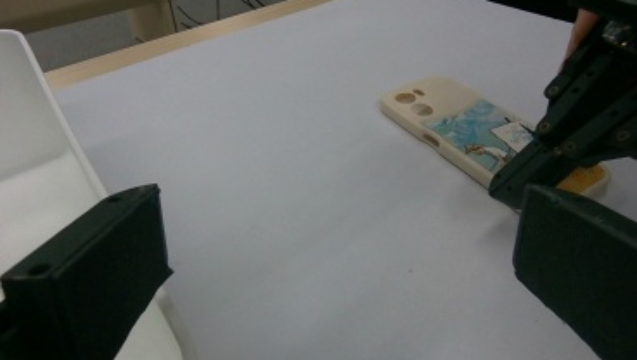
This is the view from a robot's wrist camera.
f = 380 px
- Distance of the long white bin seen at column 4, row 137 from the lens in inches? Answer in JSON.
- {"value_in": 10.1}
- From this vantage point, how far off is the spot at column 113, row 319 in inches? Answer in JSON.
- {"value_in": 2.8}
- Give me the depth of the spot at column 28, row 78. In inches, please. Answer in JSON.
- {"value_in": 9.7}
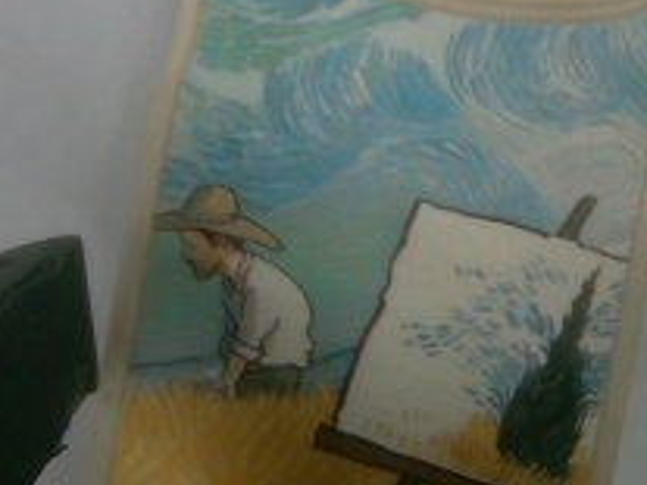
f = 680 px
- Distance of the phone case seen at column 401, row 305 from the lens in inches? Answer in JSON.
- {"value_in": 3.9}
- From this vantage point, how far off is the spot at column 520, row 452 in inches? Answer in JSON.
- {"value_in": 4.0}
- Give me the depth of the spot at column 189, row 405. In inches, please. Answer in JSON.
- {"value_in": 3.9}
